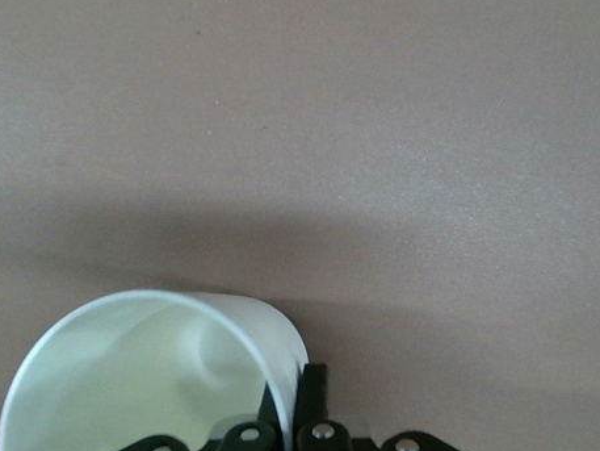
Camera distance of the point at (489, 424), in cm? 20.0
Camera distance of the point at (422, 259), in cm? 20.2
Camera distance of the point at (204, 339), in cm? 21.1
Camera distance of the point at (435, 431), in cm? 20.2
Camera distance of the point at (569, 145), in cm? 19.6
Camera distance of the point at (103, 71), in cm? 21.3
